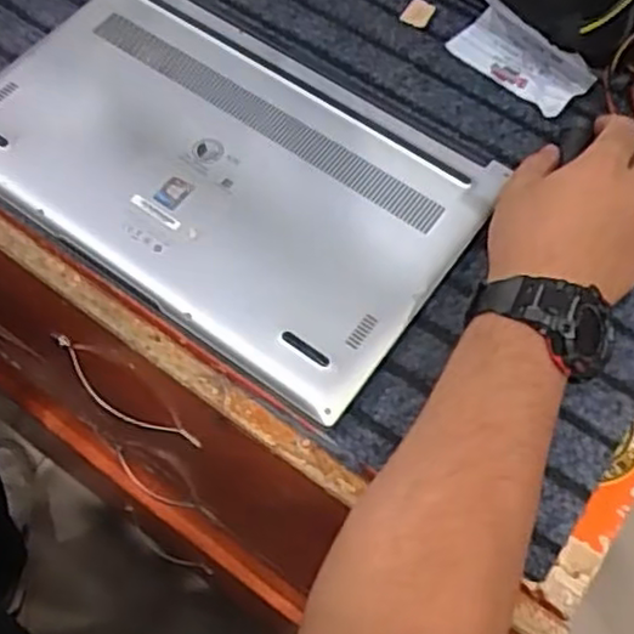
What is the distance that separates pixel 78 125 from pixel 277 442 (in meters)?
0.24

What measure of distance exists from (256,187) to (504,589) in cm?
27.2

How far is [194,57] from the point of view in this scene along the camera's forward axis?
1.795ft

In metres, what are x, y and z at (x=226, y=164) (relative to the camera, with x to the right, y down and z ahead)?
(-0.058, -0.097, 0.510)

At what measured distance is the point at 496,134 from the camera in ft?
1.83

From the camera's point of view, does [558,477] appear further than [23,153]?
No

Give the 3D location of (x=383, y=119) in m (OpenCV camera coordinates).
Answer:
(0.044, -0.130, 0.531)

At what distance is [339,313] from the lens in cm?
46.0

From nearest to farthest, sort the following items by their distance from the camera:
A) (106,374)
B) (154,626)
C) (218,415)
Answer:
(218,415) < (106,374) < (154,626)

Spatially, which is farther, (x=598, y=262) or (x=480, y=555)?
(x=598, y=262)

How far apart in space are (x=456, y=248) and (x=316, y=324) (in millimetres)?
105

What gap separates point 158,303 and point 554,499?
0.807ft

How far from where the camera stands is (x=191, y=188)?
0.50m

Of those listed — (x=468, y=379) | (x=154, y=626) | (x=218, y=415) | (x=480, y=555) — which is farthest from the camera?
(x=154, y=626)

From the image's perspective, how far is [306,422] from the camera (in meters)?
0.45

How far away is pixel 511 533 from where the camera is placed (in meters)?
0.38

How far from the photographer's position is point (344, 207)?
0.50 metres

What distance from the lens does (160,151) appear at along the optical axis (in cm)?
51.0

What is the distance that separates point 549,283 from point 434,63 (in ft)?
0.78

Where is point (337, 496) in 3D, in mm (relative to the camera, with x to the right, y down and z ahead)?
(11, 96, 438)

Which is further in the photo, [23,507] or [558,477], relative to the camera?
[23,507]

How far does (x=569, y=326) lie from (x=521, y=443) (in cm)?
6.4

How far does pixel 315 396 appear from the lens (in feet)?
1.47
